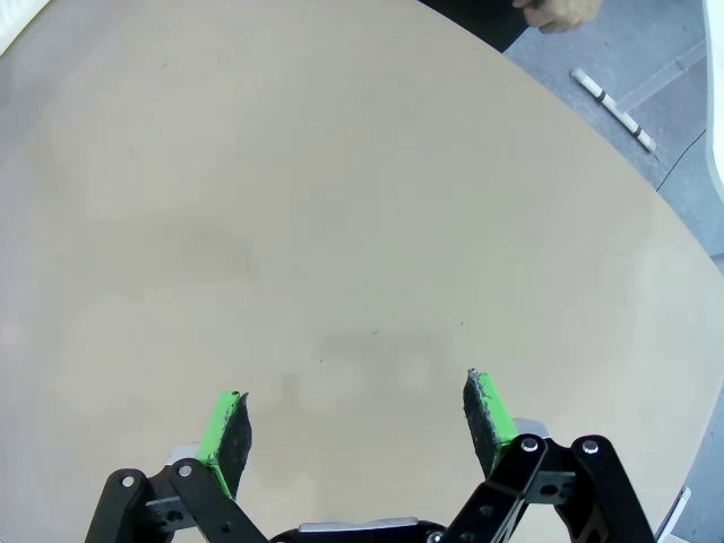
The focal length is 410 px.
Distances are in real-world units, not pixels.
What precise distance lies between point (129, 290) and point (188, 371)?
75mm

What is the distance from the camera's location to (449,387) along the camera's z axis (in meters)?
0.25

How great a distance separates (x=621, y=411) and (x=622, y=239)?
130 millimetres

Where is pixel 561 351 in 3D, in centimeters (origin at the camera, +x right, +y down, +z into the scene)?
(14.4, 4.8, 25.6)

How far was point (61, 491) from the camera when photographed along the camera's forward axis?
0.25m

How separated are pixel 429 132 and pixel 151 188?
0.683ft

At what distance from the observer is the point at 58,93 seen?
0.970 ft

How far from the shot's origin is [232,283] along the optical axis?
10.47 inches

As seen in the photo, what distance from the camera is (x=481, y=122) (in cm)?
27.5

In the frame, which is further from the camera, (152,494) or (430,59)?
(430,59)

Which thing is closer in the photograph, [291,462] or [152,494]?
[152,494]

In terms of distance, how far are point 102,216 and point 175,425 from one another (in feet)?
0.55

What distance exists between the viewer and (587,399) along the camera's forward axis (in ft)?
0.82

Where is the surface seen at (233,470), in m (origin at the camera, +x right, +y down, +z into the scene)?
(-0.038, 0.060, 0.118)

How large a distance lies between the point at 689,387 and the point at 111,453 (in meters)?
0.46

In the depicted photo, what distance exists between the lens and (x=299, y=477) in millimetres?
248

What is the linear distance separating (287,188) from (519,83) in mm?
198

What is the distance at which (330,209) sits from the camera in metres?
0.27

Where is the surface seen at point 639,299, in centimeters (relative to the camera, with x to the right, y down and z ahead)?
(21.8, 1.3, 26.0)

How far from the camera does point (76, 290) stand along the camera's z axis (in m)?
0.27

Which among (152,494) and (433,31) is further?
(433,31)
